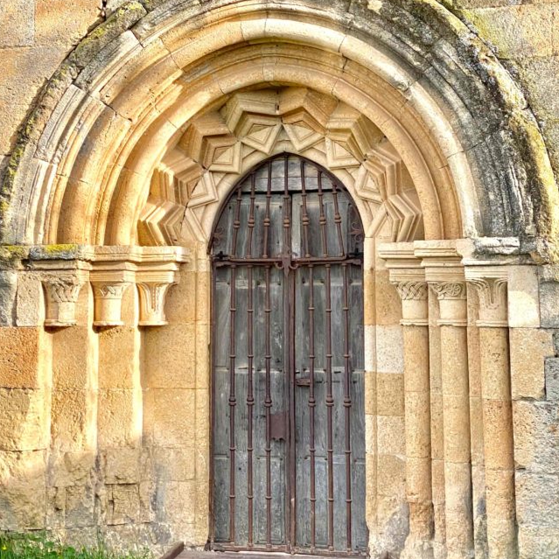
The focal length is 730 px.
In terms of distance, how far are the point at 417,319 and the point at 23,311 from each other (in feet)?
8.41

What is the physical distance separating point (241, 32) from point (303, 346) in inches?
85.5

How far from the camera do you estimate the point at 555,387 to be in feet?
13.5

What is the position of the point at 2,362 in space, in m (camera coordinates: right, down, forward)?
(-1.81, 0.54, 4.74)

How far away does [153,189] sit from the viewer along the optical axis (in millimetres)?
5262

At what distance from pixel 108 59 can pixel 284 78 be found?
3.79 feet

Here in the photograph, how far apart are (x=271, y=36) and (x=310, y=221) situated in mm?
1315

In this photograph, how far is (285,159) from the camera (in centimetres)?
531

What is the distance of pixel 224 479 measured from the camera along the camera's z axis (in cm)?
523

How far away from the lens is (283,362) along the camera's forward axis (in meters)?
5.19

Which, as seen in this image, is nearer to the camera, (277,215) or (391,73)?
(391,73)

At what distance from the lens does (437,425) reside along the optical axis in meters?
4.57

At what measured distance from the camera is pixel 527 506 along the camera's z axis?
4.13 meters

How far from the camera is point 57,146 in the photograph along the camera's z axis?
4726 mm

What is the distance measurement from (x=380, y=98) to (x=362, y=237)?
0.98 m

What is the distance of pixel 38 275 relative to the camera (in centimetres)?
475

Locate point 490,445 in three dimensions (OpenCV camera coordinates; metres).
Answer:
(1.23, 0.97, 4.23)

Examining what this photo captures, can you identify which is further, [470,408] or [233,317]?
[233,317]

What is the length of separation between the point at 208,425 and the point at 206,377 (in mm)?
345

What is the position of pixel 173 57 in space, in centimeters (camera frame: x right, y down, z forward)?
(-69, -146, 477)
